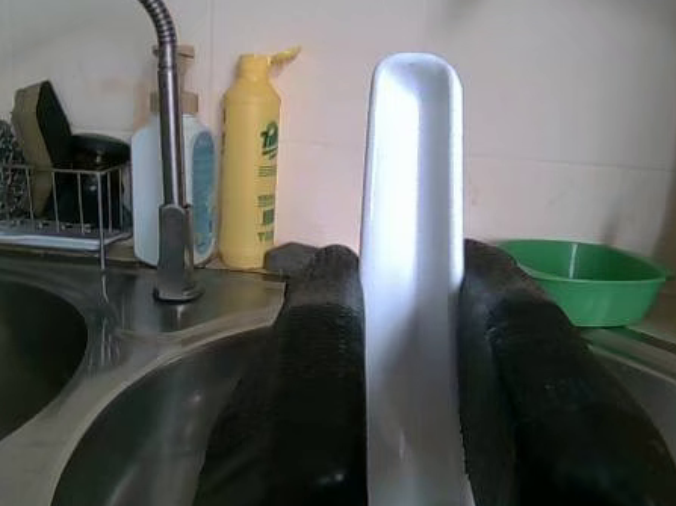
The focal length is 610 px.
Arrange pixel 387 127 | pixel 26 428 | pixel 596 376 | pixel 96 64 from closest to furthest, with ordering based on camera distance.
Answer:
pixel 596 376
pixel 387 127
pixel 26 428
pixel 96 64

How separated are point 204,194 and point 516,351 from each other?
0.50m

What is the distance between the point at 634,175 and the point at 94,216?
490 mm

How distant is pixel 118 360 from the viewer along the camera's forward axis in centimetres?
40.0

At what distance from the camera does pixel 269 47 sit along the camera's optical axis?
1.810ft

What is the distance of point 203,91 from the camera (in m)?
0.56

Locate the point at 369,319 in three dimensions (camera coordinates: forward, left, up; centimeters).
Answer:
(9.3, -0.5, -1.0)

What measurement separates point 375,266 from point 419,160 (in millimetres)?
21

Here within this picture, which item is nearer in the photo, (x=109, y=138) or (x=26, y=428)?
(x=26, y=428)

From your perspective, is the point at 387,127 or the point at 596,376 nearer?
the point at 596,376

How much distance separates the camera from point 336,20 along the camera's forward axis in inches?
21.31

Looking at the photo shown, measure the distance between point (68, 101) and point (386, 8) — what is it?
31.2 centimetres

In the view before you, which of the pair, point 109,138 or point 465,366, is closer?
point 465,366

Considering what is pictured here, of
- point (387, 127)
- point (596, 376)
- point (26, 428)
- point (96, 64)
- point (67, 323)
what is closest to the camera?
point (596, 376)

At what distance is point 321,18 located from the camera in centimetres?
54.2

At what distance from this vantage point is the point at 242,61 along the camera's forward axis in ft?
1.74

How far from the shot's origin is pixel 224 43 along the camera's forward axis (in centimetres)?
55.4

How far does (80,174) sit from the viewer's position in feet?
1.75

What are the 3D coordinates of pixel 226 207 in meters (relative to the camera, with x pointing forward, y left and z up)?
(0.550, 0.100, 0.041)

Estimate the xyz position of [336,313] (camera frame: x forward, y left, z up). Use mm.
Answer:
(76, 0, -7)

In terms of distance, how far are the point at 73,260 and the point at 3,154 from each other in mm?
109

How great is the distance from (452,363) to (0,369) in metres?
0.53

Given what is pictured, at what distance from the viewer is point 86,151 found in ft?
1.78
